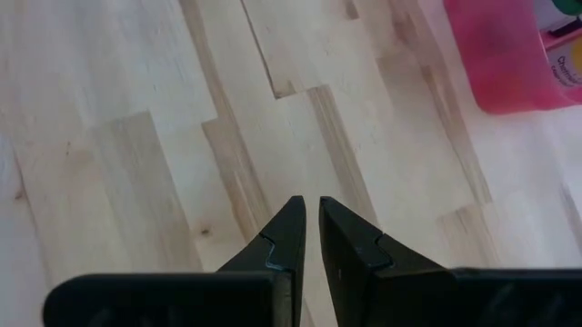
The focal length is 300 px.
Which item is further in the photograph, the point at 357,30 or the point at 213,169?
the point at 357,30

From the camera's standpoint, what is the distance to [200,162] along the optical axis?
209 mm

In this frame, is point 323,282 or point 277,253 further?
point 323,282

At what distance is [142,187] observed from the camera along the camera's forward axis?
20.1cm

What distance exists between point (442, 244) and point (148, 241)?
219mm

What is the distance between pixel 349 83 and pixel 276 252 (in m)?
0.191

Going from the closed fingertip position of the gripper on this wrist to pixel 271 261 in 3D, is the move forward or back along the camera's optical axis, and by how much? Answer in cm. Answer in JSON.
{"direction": "back", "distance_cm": 4.7}

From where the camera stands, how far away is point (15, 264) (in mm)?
186

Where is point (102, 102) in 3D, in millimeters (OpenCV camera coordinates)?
(-128, -41, 202)

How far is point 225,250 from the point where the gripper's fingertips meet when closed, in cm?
12.0

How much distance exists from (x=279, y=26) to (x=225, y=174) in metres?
0.120

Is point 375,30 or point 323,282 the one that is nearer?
point 323,282

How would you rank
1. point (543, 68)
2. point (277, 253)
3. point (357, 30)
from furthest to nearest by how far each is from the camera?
1. point (357, 30)
2. point (543, 68)
3. point (277, 253)

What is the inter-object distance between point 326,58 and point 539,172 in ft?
0.682

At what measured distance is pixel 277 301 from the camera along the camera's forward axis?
3.9 centimetres

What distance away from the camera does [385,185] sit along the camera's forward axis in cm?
22.9

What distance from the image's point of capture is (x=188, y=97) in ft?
0.693

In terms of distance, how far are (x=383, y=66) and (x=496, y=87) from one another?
0.281 ft

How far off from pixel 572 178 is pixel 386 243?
0.953 ft

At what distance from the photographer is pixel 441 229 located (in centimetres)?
23.4

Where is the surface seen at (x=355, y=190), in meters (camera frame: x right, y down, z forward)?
(0.050, 0.021, 0.225)

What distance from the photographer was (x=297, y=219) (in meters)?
0.086

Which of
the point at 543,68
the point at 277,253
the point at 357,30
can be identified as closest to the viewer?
the point at 277,253

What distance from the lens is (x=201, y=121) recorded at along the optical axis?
21.1 cm

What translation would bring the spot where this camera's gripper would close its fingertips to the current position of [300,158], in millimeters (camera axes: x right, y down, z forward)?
(-2, -21, 111)

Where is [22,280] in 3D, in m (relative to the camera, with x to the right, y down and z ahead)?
(-0.169, 0.075, 0.186)

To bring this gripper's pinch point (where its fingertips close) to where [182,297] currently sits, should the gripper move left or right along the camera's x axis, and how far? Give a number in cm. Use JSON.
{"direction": "left", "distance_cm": 2.4}
